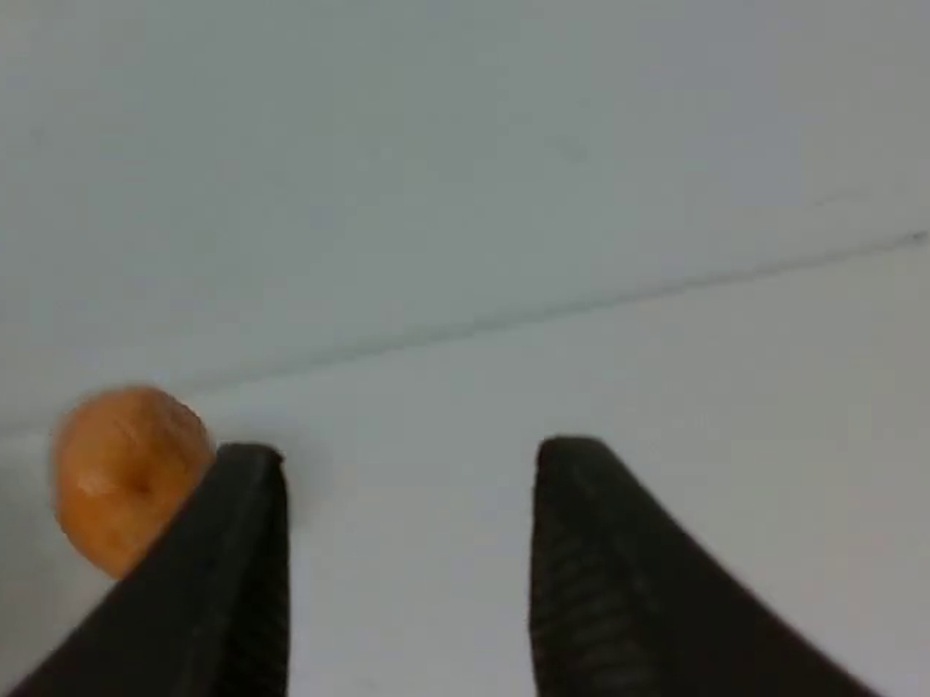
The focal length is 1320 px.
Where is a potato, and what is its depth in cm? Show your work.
Pixel: (126, 475)
Endpoints: (65, 534), (174, 398)
Size in the image = √((174 − 65)² + (534 − 398)²) = 174 px
Real size ≈ 6.4 cm
Depth = focal length × real size ÷ size in the image = 1320 × 6.4 ÷ 174 = 48.6 cm
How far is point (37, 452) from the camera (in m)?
0.616
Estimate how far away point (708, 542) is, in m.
0.436
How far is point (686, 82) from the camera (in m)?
0.559
